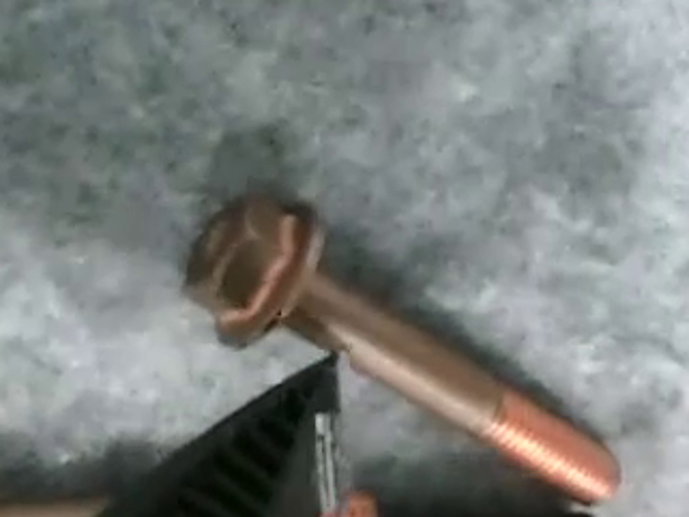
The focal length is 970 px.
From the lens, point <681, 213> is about 143 mm away.
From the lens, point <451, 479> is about 144 mm away.
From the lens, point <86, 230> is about 122 mm away.
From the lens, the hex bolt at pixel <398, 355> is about 128 mm away.
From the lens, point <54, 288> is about 123 mm away.
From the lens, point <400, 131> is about 129 mm away.
